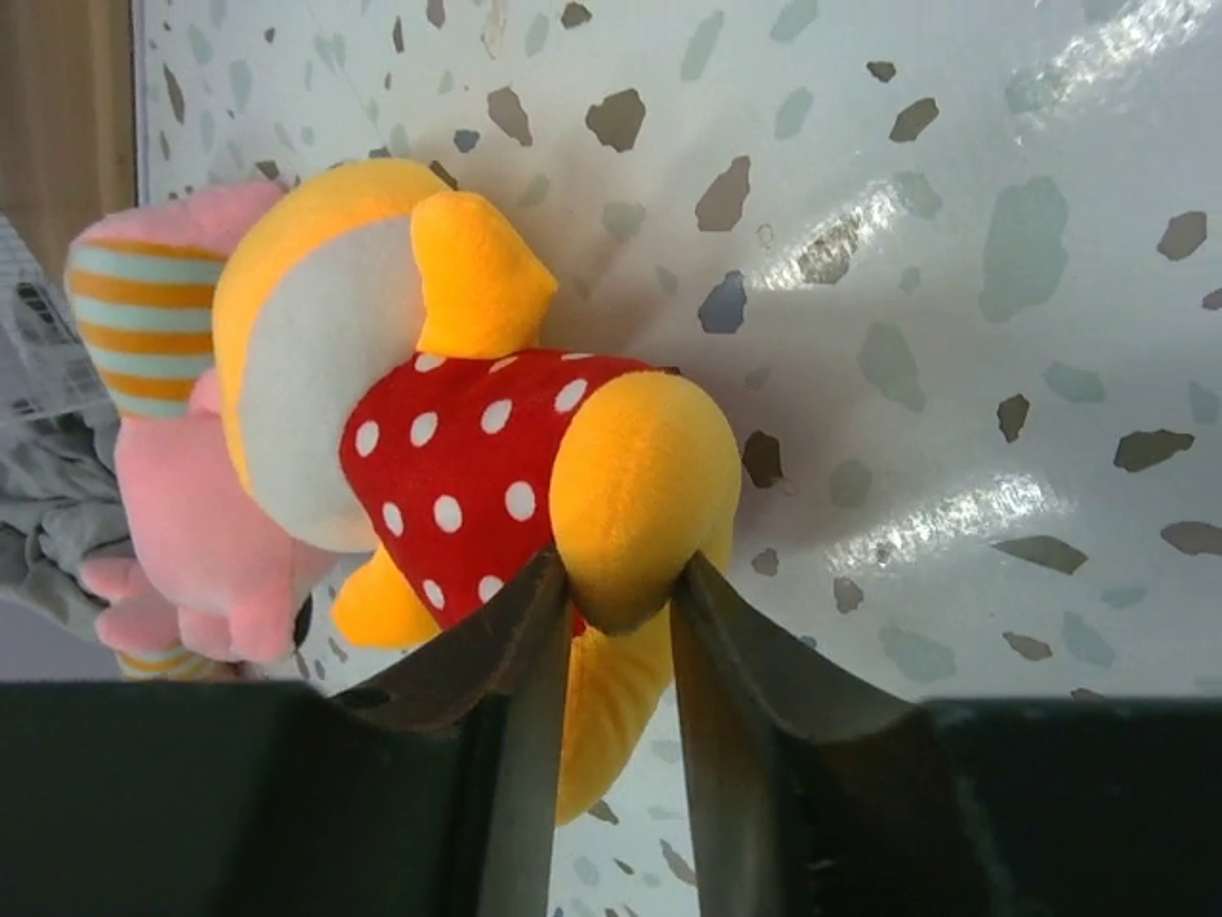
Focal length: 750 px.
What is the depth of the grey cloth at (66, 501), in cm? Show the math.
True size ≈ 15.6 cm
Edges: (66, 415), (66, 627)
Size in pixels = 627 - 415 = 212 px
Depth = focal length · true size / size in pixels = 750 · 15.6 / 212 = 55.2 cm
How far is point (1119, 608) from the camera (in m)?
0.157
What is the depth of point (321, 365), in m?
0.184
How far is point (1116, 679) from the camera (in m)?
0.162
